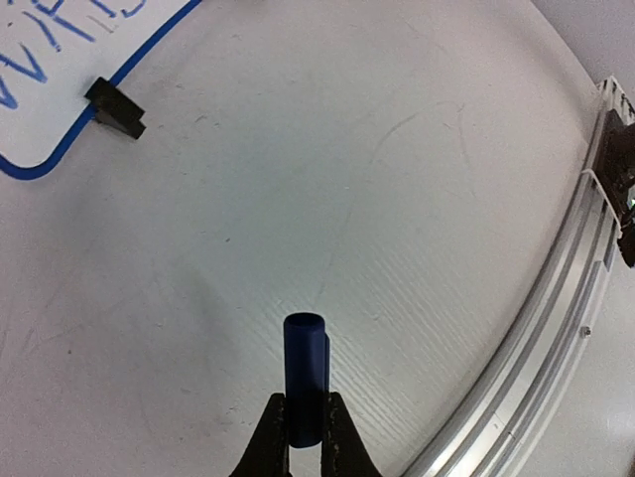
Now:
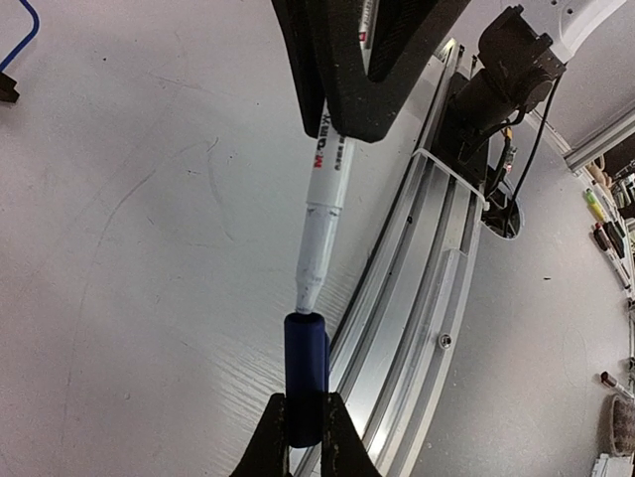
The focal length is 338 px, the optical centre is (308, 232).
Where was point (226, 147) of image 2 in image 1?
[470, 115]
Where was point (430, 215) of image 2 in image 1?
[590, 227]
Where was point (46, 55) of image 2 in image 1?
out of view
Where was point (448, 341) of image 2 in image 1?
[588, 332]
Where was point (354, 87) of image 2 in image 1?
moved
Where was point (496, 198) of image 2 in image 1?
[627, 230]
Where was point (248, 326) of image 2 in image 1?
[476, 275]
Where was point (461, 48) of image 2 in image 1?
[614, 85]
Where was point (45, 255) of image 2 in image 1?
[310, 156]
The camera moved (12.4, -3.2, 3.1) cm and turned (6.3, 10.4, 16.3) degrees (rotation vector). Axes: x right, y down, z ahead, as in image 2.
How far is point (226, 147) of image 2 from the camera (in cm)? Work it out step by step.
Match in image 1: (470, 115)
Lens distortion: too large to triangulate
Depth by eye ~ 25.2 cm
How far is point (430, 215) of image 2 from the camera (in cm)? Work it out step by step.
Match in image 1: (590, 227)
Lens distortion: too large to triangulate
Depth by eye ~ 28.7 cm
